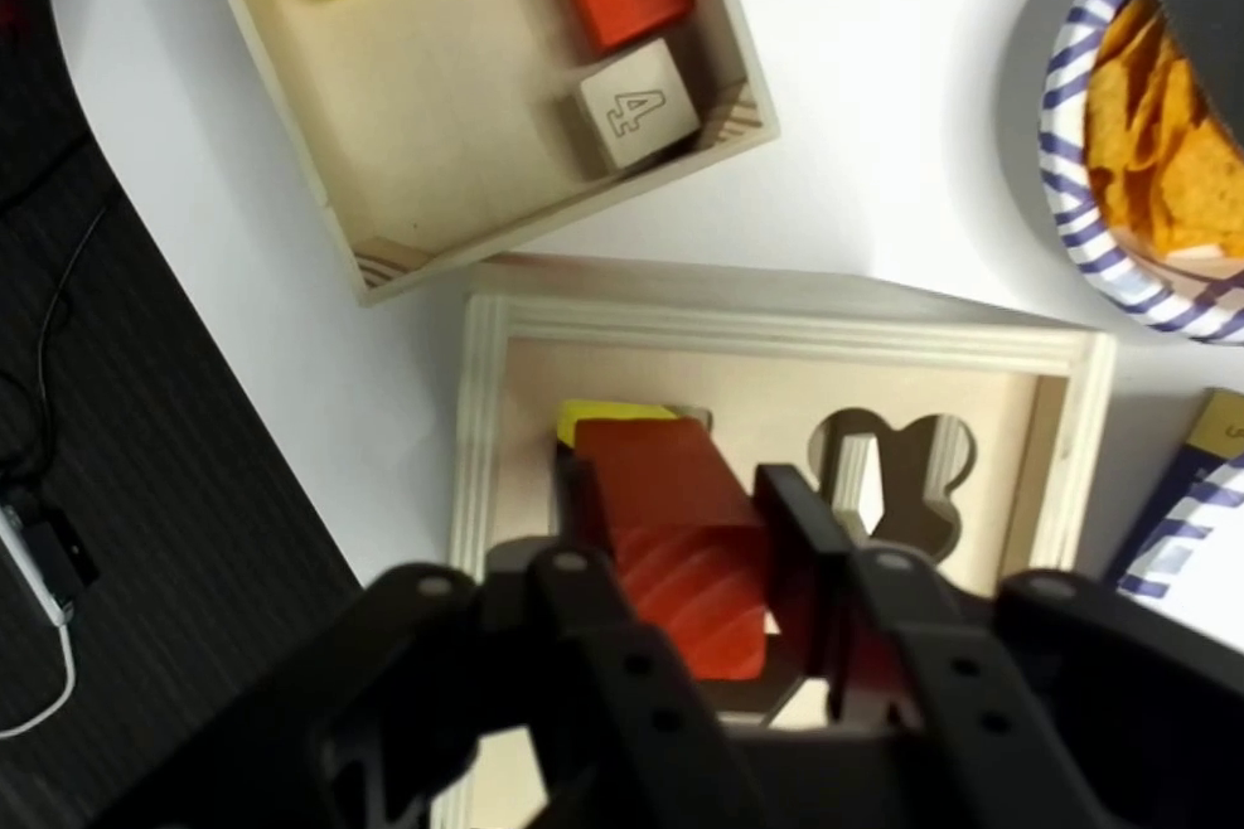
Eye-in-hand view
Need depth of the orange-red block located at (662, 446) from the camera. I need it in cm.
18.8
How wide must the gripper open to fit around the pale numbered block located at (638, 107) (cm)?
3.0
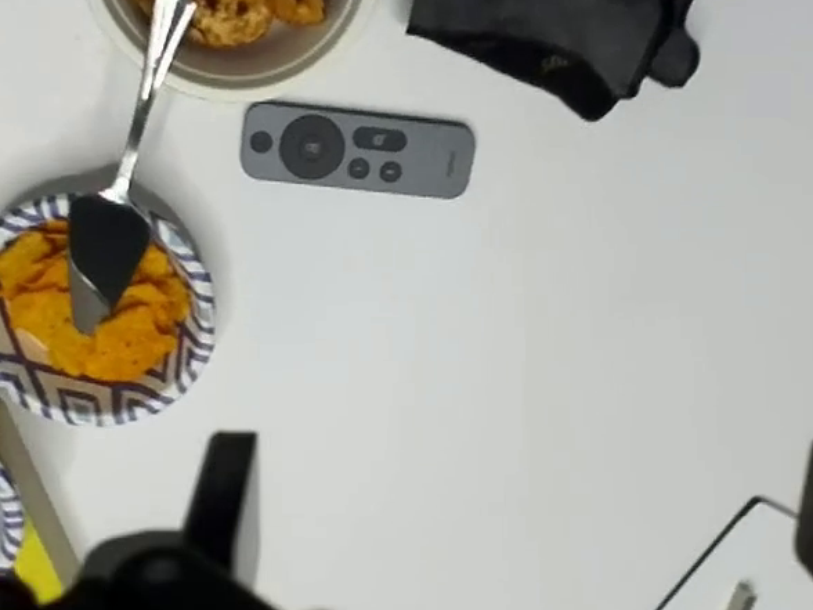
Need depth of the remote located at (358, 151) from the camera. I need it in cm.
60.2
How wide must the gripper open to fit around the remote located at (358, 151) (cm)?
4.6
